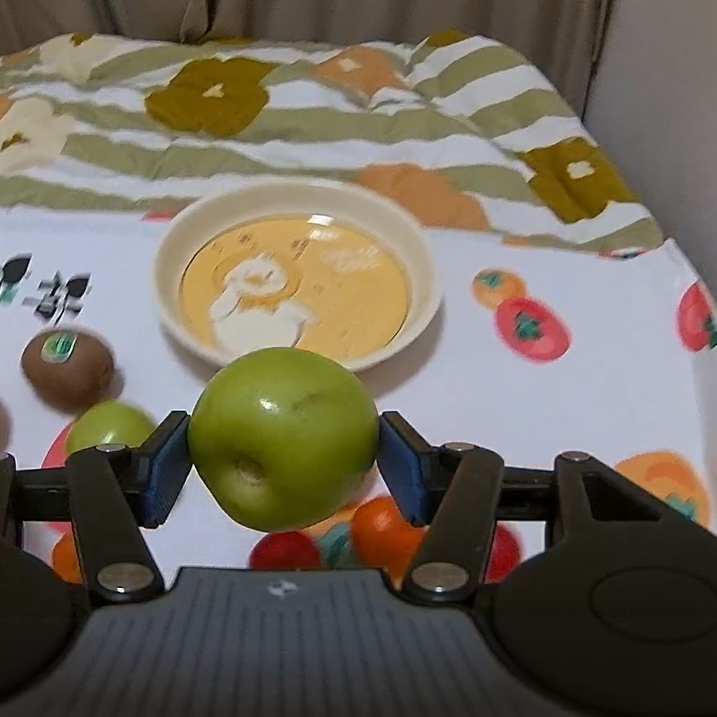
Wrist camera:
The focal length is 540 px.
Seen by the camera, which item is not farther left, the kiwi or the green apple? the green apple
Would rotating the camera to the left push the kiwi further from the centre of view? no
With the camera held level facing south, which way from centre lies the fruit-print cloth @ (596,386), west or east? west
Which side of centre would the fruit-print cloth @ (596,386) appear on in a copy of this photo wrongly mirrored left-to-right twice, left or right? right
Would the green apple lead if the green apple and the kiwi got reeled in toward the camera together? yes
